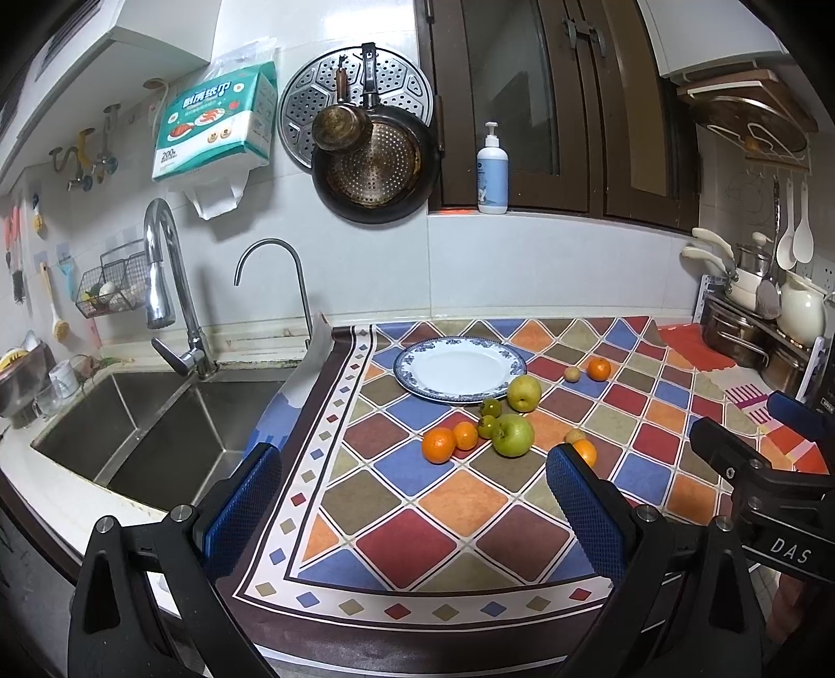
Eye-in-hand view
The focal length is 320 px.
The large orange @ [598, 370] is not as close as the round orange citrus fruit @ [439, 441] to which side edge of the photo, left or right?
left
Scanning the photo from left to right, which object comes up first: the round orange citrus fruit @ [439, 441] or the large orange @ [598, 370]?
the round orange citrus fruit
